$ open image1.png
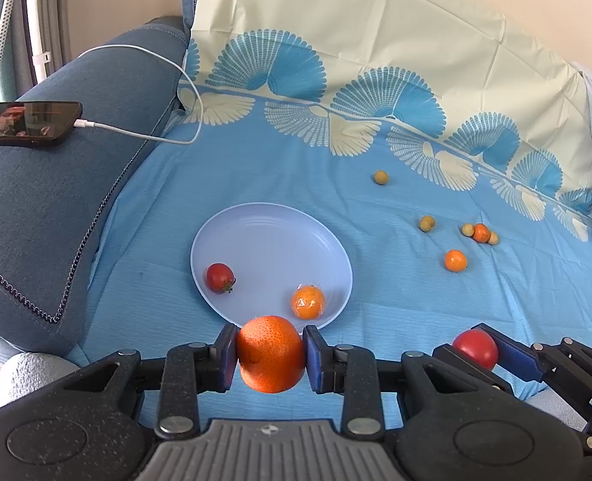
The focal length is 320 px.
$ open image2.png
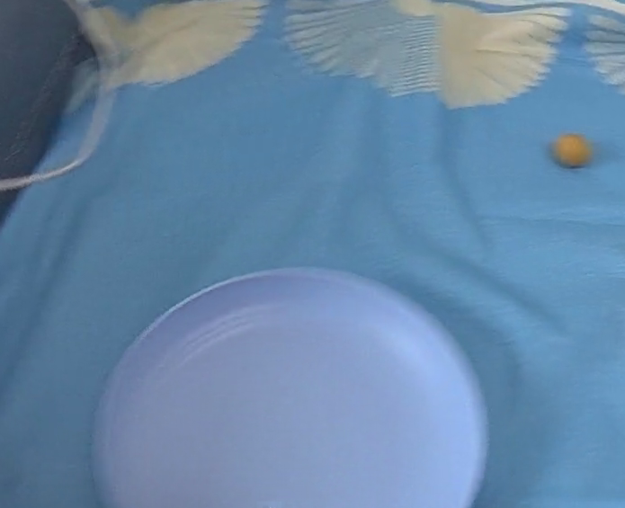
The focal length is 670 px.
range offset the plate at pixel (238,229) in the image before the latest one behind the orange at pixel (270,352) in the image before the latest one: 28.4 cm
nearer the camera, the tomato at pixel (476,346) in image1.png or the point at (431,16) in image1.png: The tomato at pixel (476,346) in image1.png
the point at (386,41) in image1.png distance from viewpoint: 58.6 cm
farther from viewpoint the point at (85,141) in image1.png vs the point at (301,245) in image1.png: The point at (301,245) in image1.png
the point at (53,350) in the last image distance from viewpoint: 38.4 cm
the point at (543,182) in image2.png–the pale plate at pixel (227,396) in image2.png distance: 27.6 cm
